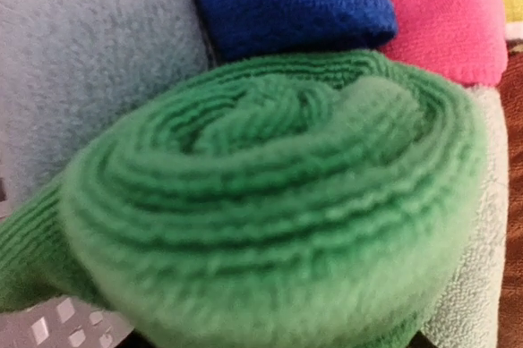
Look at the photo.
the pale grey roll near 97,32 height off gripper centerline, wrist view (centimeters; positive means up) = 9
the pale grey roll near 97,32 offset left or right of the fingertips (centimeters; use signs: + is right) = -4
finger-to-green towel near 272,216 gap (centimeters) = 7
